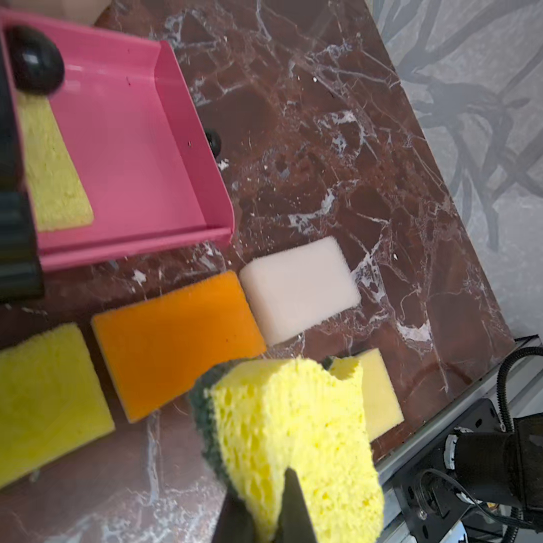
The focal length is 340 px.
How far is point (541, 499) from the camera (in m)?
0.26
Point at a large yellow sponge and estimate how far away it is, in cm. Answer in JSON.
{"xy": [286, 408], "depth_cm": 9.1}
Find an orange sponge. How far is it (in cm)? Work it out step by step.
Pixel: (166, 338)
Endpoints: (109, 371), (252, 314)
Span in pixels = sqrt((252 - 109)^2 + (371 - 314)^2) = 154 px
Real span ≈ 11.3 cm
Distance = focal length * real span / span in pixels = 340 * 11.3 / 154 = 24.9 cm
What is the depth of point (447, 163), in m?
0.62
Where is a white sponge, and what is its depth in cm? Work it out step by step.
Pixel: (299, 285)
Endpoints: (283, 251), (315, 324)
Span in pixels = sqrt((315 - 283)^2 + (324 - 251)^2) = 80 px
Real span ≈ 6.9 cm
Distance = focal length * real span / span in pixels = 340 * 6.9 / 80 = 29.3 cm
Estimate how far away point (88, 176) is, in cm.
25.4
